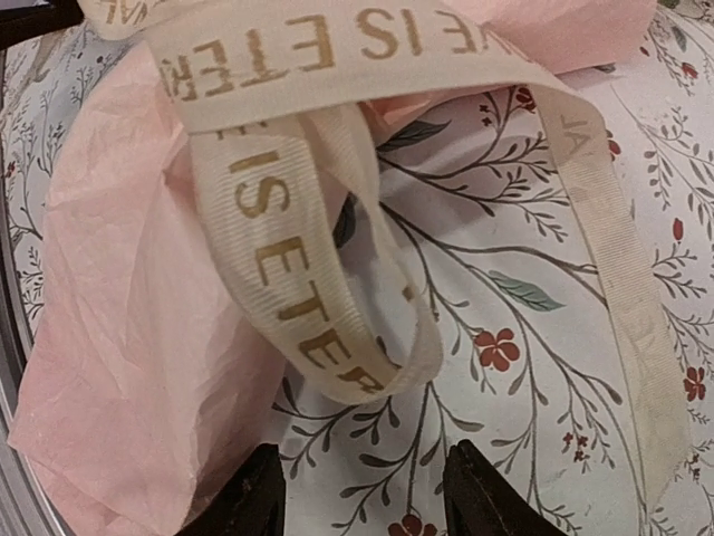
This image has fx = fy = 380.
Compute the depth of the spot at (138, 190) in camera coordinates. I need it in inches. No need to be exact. 4 inches
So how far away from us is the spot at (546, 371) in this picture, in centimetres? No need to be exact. 12 centimetres
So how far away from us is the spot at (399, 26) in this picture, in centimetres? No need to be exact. 6 centimetres
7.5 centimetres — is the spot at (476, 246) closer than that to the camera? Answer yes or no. no
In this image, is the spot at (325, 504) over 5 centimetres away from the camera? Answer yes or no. yes
